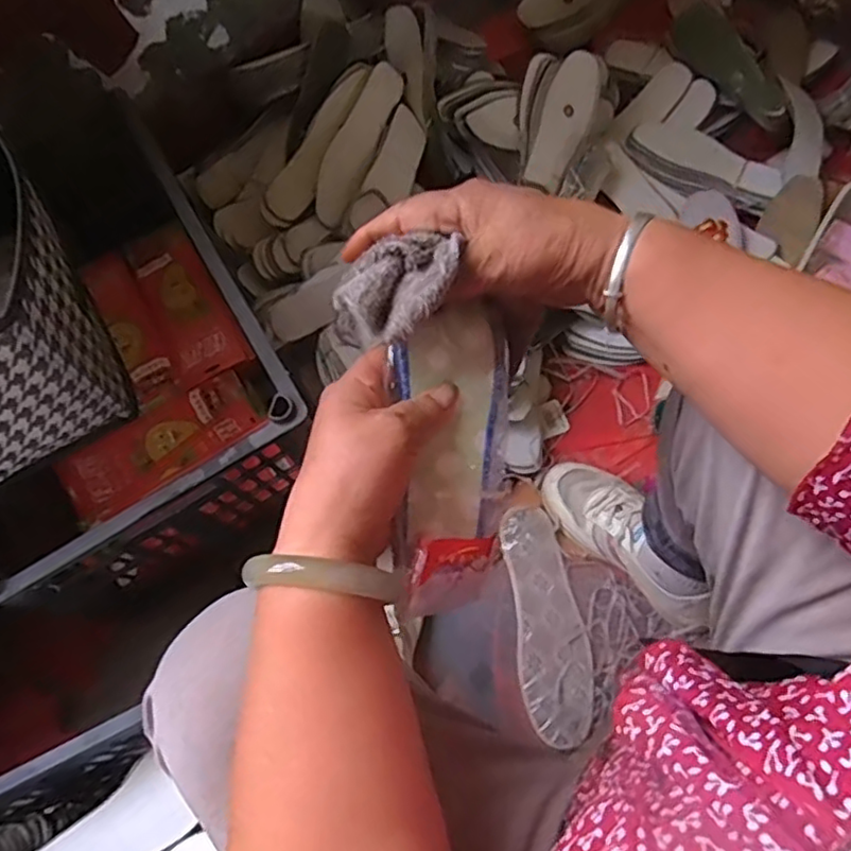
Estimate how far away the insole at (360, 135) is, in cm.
89.5
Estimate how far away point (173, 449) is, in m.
0.81
